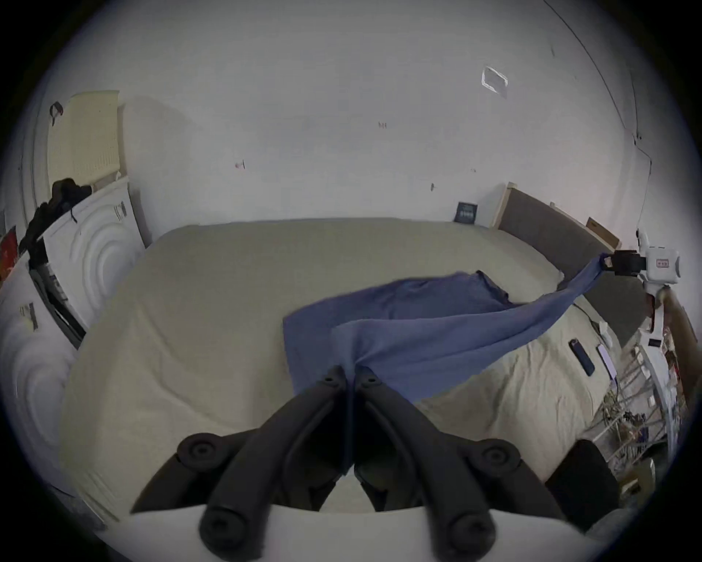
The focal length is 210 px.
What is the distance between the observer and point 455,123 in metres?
0.791

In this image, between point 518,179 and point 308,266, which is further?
point 518,179

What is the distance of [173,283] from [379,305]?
59.8cm

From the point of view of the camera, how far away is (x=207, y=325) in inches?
15.11

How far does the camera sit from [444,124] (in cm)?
79.2

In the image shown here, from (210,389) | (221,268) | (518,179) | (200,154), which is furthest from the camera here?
(518,179)

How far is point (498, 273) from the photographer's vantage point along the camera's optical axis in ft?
2.223

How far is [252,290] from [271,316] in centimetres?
10.9

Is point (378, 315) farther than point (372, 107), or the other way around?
point (372, 107)

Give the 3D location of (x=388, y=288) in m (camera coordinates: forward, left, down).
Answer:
(0.538, -0.098, 0.018)

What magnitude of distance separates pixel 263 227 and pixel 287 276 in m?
0.386

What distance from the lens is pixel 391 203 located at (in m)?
1.023

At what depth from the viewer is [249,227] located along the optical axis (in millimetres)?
805

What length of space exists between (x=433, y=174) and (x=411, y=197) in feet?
0.612

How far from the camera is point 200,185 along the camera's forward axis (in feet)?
2.451

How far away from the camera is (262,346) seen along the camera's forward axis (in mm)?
368

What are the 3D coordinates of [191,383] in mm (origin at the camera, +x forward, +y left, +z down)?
(275, 293, 185)

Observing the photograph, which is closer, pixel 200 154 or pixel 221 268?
pixel 221 268

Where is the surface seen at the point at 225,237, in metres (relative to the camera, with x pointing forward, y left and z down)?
(0.718, 0.500, -0.178)

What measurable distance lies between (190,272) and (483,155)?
5.021ft

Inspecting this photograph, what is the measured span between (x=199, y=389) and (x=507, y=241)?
4.703ft

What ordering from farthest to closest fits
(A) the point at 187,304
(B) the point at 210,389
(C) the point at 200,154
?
(C) the point at 200,154 > (A) the point at 187,304 > (B) the point at 210,389

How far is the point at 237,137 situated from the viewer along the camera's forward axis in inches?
26.45
